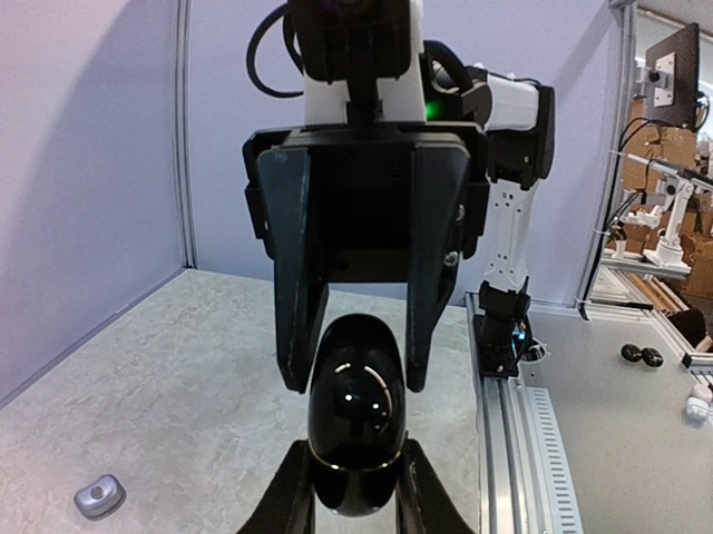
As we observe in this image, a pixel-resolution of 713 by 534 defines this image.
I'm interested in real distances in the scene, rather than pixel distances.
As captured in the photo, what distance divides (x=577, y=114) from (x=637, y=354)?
51.3cm

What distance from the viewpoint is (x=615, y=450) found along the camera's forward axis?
41.2 centimetres

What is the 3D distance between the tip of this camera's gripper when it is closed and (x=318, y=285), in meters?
0.065

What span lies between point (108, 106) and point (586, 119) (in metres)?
0.996

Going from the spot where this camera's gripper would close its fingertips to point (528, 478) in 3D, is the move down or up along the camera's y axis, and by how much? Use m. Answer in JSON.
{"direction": "down", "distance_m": 0.221}

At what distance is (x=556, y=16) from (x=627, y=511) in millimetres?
873

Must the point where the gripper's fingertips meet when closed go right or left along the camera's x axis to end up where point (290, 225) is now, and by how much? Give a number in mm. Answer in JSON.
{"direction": "left", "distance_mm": 20}

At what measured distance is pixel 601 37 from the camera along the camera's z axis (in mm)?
588

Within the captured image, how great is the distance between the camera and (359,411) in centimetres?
7.3

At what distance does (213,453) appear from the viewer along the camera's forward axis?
16.43 inches

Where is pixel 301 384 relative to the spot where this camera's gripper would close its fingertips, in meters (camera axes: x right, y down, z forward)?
(-0.015, -0.019, 0.007)

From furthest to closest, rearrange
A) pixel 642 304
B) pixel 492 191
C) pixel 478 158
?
1. pixel 642 304
2. pixel 492 191
3. pixel 478 158

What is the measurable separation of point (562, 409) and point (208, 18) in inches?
43.30

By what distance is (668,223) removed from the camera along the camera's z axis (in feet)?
3.339

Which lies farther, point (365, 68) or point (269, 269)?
point (269, 269)

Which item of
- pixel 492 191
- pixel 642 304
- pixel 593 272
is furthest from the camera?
pixel 642 304

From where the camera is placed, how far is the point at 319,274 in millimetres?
143

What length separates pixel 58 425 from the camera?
1.313 feet

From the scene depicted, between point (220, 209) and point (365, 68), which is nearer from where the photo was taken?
point (365, 68)

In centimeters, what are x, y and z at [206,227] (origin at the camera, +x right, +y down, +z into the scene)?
(-39.6, -9.2, 96.8)

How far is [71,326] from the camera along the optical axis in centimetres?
59.4

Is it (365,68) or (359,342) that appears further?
(365,68)

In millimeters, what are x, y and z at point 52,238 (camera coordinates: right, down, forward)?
(-543, -42, 536)

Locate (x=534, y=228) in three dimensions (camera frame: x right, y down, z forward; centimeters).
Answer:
(40.4, -7.4, 78.3)

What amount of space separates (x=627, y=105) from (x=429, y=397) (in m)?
0.720

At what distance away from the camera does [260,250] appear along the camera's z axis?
3.146 feet

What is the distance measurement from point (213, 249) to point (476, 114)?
886 mm
